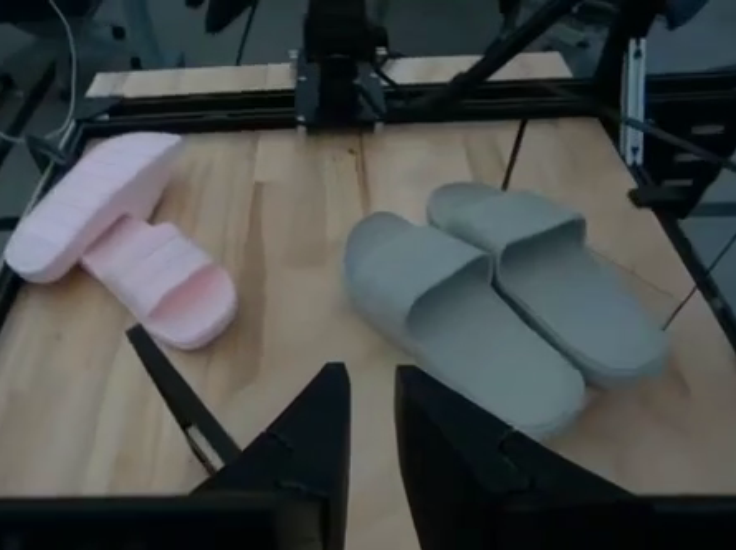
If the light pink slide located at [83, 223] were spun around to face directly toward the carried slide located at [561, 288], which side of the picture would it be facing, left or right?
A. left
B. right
B
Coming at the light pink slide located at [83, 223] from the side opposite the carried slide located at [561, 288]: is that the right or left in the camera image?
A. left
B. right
A
